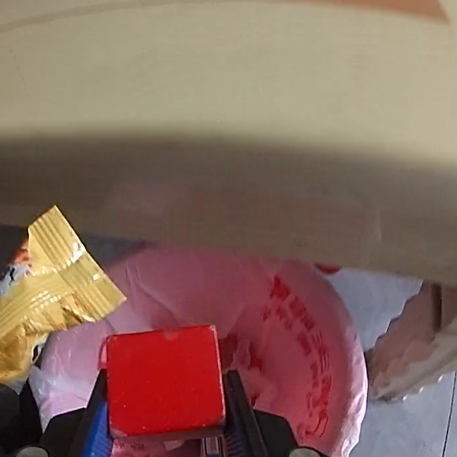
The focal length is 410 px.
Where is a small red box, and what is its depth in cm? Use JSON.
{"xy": [164, 375], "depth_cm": 10.5}
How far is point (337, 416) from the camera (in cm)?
27.6
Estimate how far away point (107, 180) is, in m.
0.184
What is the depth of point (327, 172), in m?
0.141
